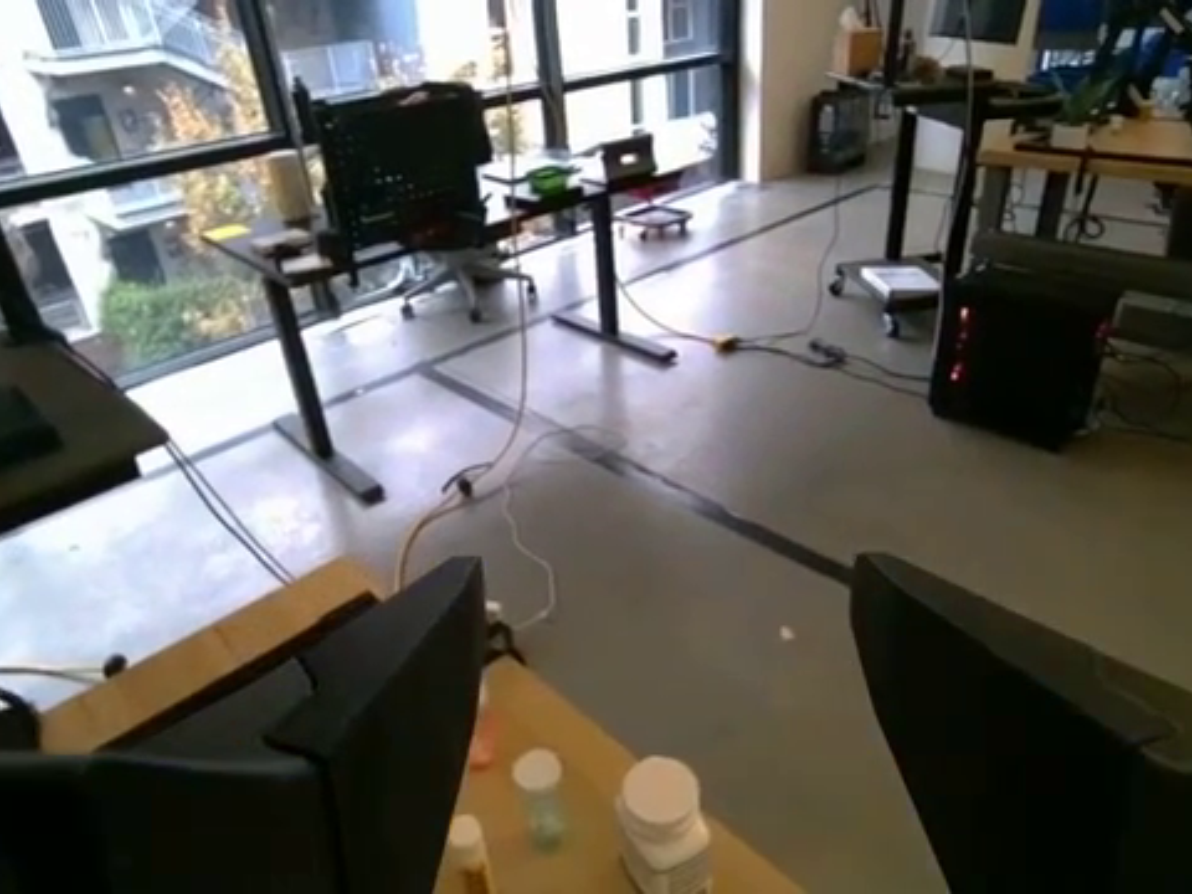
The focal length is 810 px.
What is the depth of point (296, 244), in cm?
242.7
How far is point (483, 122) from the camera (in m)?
2.595
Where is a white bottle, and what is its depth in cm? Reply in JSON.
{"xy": [664, 828], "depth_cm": 39.7}
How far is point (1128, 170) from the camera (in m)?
2.445
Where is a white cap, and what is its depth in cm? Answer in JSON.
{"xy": [535, 771], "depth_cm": 45.1}
